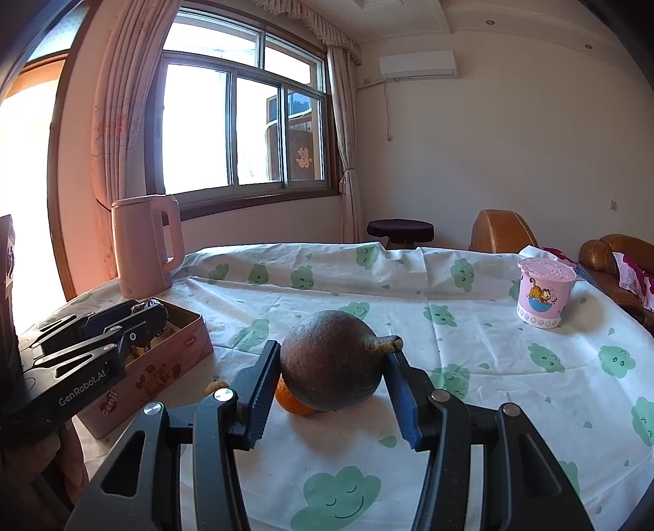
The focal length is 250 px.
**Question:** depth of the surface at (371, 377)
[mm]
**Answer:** 98 millimetres or so.

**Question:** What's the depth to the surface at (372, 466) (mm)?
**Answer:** Depth: 142 millimetres.

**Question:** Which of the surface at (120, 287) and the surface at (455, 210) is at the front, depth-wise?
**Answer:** It's the surface at (120, 287).

